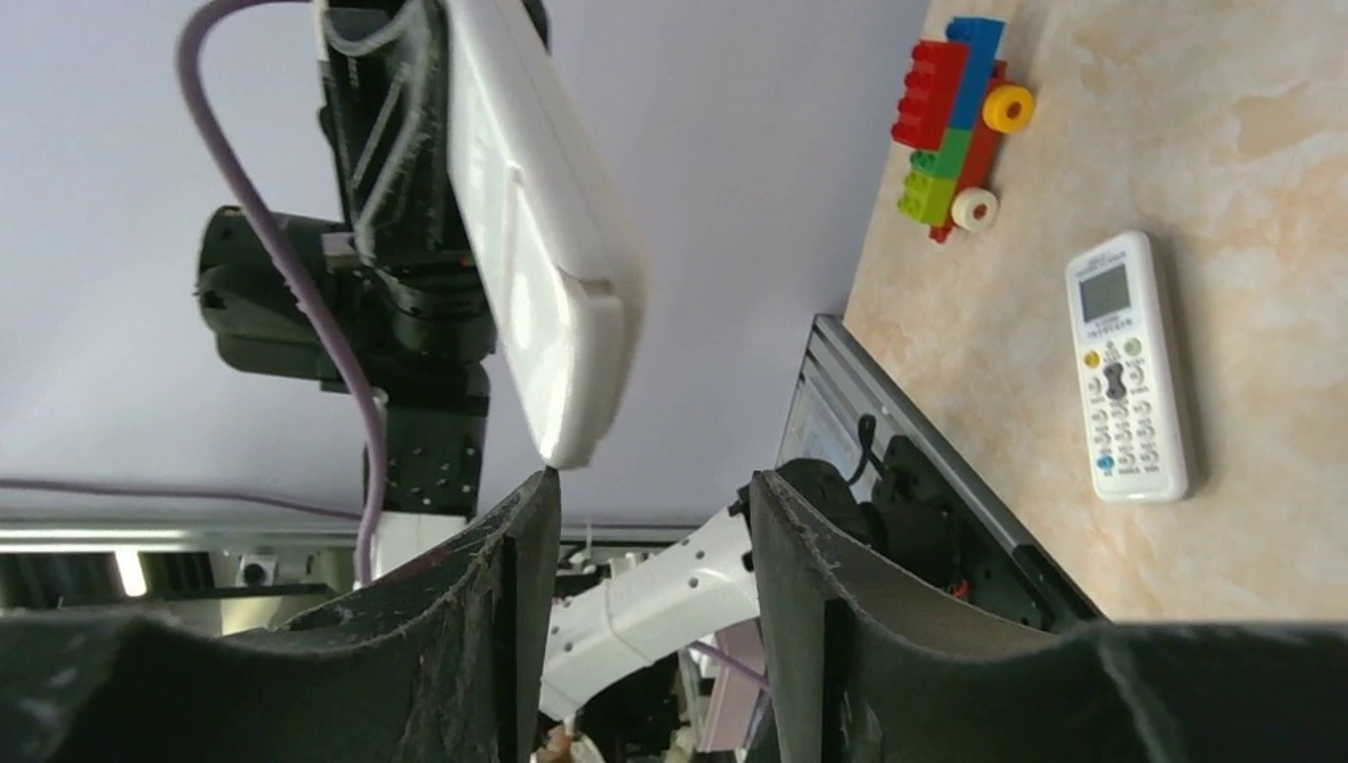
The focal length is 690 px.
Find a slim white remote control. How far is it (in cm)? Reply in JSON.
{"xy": [1131, 404], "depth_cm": 32.7}
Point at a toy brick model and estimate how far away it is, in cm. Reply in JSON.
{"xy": [962, 107], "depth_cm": 43.6}
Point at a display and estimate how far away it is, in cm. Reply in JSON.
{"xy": [1107, 286], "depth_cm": 34.3}
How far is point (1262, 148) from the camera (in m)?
0.29
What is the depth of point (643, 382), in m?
0.74
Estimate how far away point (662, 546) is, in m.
0.82
